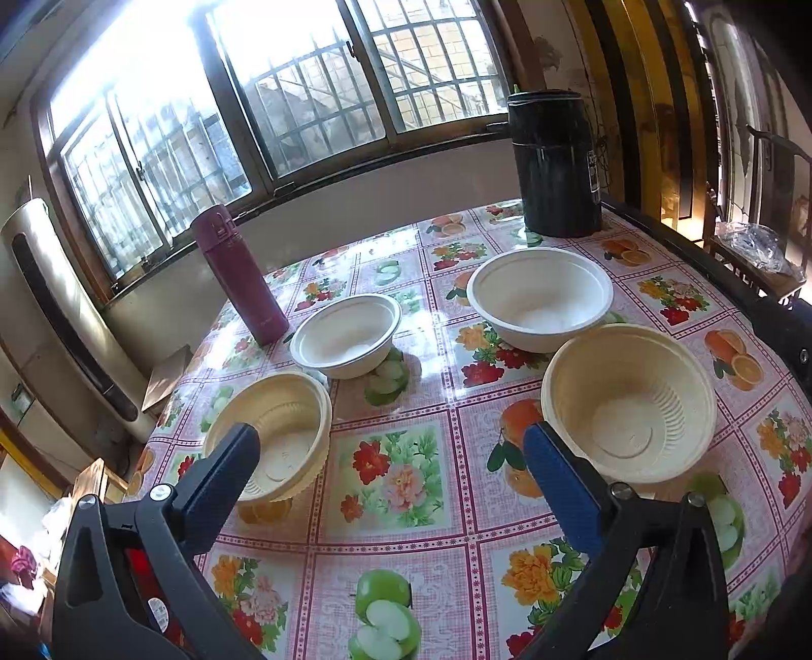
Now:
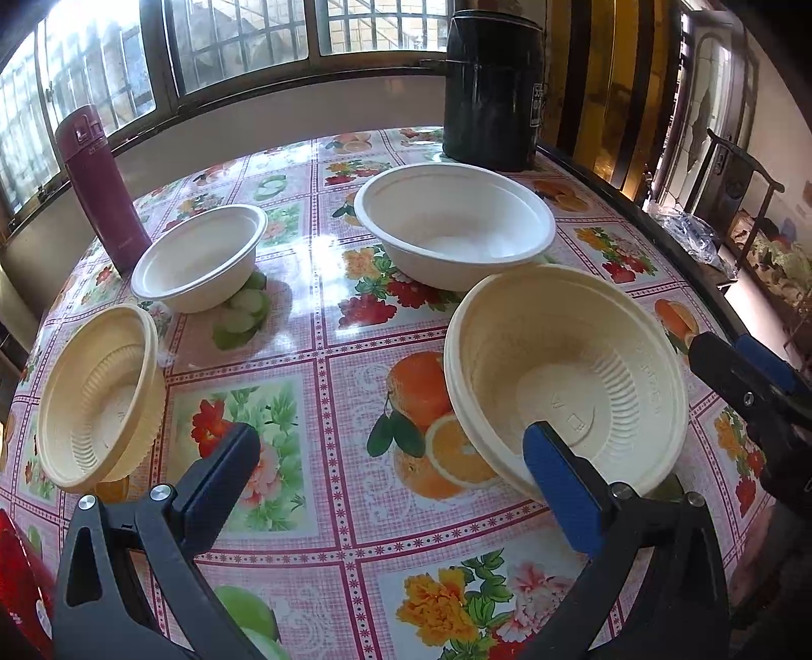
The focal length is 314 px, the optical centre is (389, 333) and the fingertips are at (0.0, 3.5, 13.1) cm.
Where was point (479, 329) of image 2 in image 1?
[564, 380]
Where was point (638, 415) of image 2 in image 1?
[684, 431]
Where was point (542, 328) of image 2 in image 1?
[610, 373]
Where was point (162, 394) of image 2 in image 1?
[327, 438]
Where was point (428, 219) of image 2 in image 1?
[521, 298]
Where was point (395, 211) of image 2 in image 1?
[497, 295]
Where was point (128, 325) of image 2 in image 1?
[293, 388]
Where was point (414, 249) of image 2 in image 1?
[515, 328]
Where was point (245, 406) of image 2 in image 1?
[397, 444]
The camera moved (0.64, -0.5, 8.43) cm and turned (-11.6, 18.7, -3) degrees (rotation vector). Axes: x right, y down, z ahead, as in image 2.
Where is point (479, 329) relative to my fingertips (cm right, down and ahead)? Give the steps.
Same point in image 1: (564, 380)
Lens distortion: too large to triangulate
Estimated depth ≈ 16.3 cm
Right of the camera = (x - centre x) × depth / focal length = (479 - 389) × 16.3 / 314 = 4.7 cm
Down from the camera = (y - centre y) × depth / focal length = (329 - 333) × 16.3 / 314 = -0.2 cm
Offset = (right, down, depth) - fingertips = (4.7, -0.2, 16.3) - (0.0, 3.5, 13.1) = (4.7, -3.7, 3.2) cm
Is that point where the fingertips would close? no
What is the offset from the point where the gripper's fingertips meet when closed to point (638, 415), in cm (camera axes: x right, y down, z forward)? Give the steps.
Same point in image 1: (684, 431)
Lens distortion: too large to triangulate
Estimated depth ≈ 14.2 cm
Right of the camera ≈ 15.2 cm
Down from the camera ≈ 5.0 cm
Offset = (right, down, depth) - fingertips = (15.2, 5.0, 14.2) - (0.0, 3.5, 13.1) = (15.2, 1.5, 1.1) cm
Is that point where the fingertips would close? no
